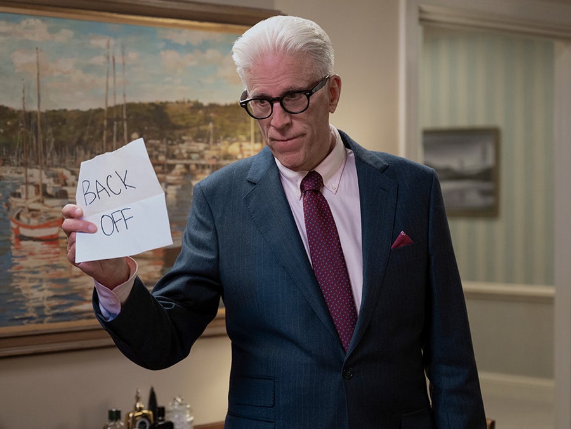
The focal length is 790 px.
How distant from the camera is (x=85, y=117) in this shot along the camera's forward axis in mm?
2504

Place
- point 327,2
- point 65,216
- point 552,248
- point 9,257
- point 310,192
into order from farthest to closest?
point 552,248 → point 327,2 → point 9,257 → point 310,192 → point 65,216

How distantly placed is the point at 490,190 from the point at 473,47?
3.72ft

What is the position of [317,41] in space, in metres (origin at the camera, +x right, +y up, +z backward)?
(0.07, 0.35, -1.62)

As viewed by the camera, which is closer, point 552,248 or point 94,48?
point 94,48

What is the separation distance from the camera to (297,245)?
1.66m

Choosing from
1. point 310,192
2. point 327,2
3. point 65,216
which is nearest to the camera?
point 65,216

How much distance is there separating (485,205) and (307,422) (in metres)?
4.92

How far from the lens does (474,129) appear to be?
6297 millimetres

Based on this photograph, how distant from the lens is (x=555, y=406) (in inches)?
154

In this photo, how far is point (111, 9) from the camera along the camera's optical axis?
2.55m

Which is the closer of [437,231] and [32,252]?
[437,231]

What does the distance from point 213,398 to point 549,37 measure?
2.31 m

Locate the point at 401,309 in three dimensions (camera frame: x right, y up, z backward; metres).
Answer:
(0.24, -0.20, -1.67)

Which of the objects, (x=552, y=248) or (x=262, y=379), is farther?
(x=552, y=248)

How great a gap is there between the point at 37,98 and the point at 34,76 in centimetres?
7

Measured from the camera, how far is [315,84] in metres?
1.62

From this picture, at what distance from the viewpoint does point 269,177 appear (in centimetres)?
175

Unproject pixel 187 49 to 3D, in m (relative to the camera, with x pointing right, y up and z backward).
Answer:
(-0.34, 0.56, -2.71)

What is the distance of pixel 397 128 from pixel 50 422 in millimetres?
1737

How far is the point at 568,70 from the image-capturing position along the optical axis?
381 cm

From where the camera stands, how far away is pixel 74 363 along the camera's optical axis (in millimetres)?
2527

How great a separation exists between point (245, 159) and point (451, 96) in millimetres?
4857
